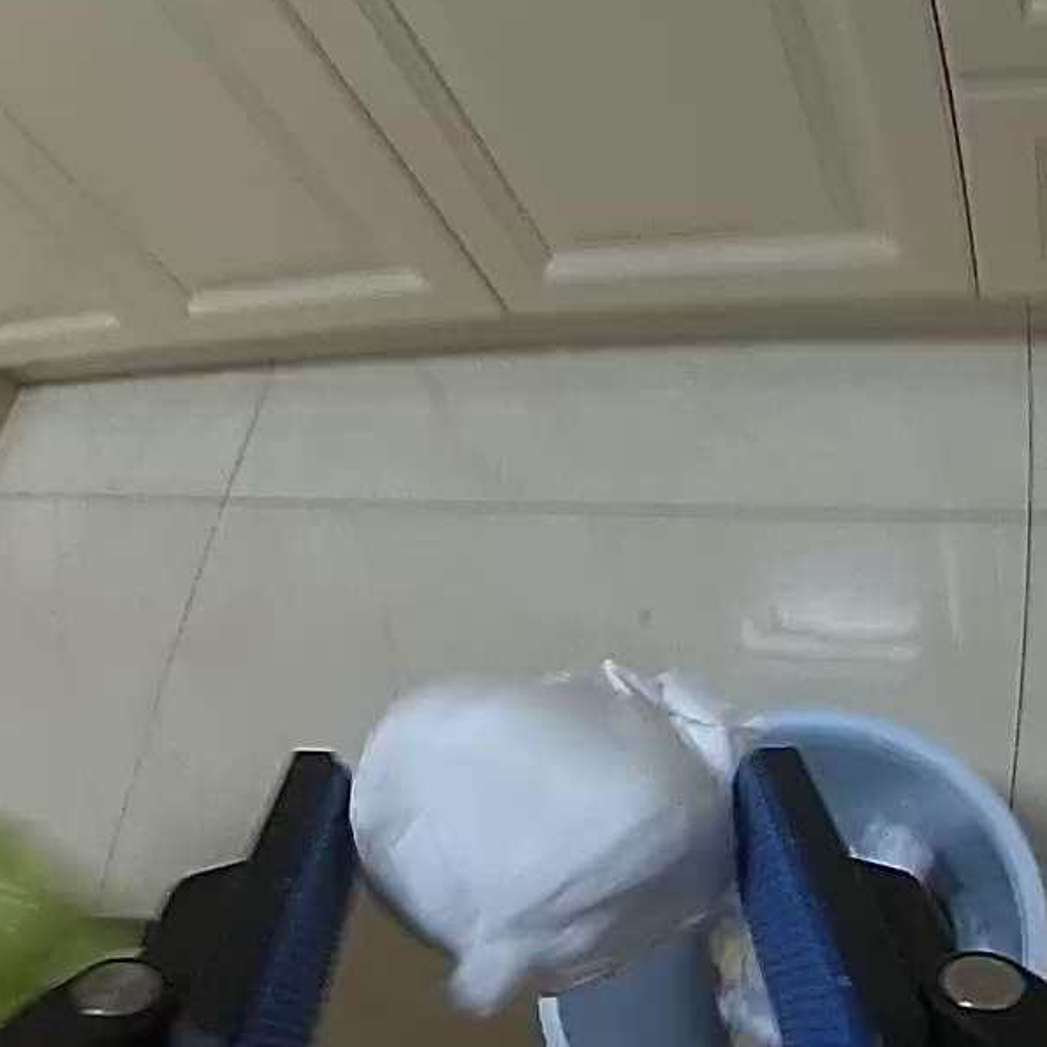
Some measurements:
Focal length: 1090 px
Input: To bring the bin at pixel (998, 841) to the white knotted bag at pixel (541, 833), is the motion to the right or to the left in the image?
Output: left
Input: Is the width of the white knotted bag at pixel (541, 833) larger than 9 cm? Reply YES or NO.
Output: NO
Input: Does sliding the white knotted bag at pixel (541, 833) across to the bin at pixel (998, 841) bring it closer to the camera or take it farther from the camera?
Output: farther
